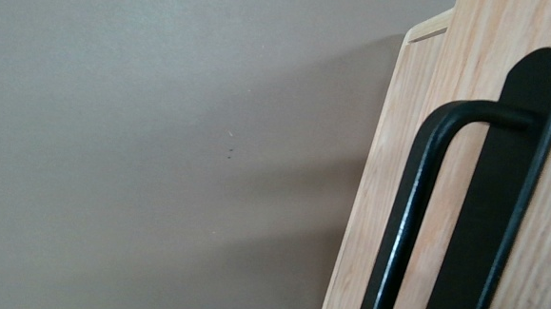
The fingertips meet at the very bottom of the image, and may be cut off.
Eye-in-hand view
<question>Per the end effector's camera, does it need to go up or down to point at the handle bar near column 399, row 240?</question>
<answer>up</answer>
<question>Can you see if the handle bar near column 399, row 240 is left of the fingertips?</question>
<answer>no</answer>
